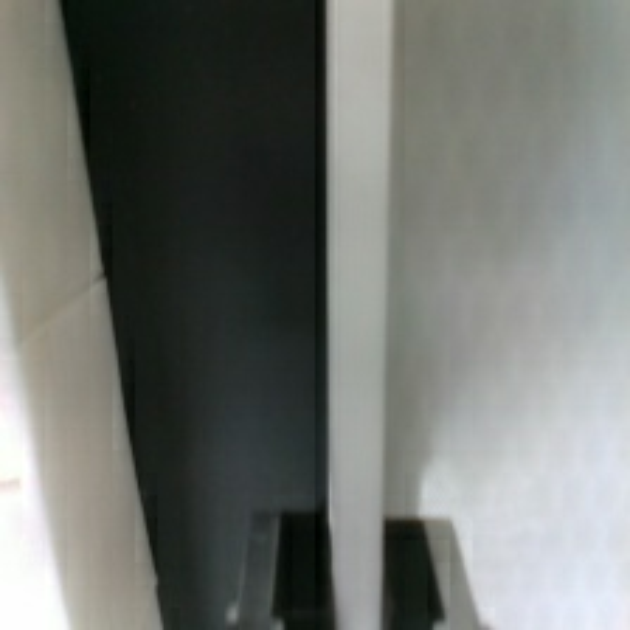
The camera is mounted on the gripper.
<question>From this vantage point, how far off is point column 167, row 566? Answer in a sentence.</question>
<answer>I'd estimate 5.0 inches.</answer>
<question>In three-dimensional space, how far apart are point column 246, row 431 and point column 91, row 66? Answer in a sentence.</question>
<answer>I get 2.4 inches.</answer>
<question>Point column 136, row 333 is how far from the camera? Tell me briefly.</question>
<answer>Somewhere near 4.5 inches.</answer>
<question>Estimate how far from the lens point column 291, row 403 is. Answer in a sentence.</question>
<answer>It's roughly 4.5 inches from the lens.</answer>
<question>What distance is point column 91, row 66 from the camera at? Answer in a sentence.</question>
<answer>The camera is 4.1 inches from point column 91, row 66.</answer>
<question>For the log: distance between point column 203, row 291 and point column 167, row 566? Tell me briefly.</question>
<answer>Looks like 1.9 inches.</answer>
<question>Tell me the distance from the viewpoint to point column 203, row 291. Answer in a sentence.</question>
<answer>Its depth is about 4.4 inches.</answer>
